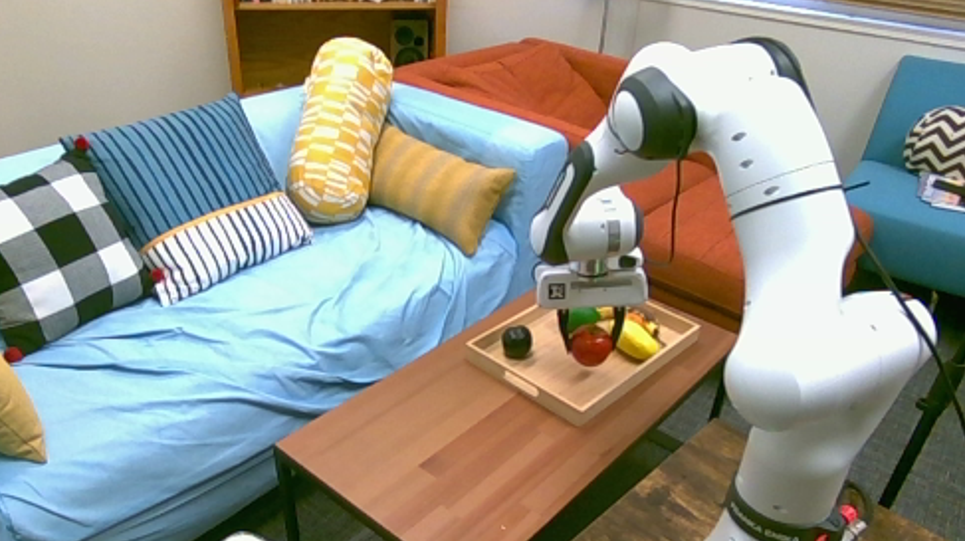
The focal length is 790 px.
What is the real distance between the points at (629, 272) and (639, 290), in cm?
4.5
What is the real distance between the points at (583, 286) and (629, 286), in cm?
8.0
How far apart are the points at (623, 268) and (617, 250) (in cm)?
11.9
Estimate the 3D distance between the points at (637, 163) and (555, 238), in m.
0.20
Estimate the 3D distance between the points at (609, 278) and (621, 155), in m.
0.37
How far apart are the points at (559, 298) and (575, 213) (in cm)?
28.2
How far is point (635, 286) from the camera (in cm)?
140.8
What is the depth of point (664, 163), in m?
1.07
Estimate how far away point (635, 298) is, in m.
1.42
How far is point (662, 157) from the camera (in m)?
1.05
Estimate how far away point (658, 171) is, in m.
1.09
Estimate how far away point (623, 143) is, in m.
1.06
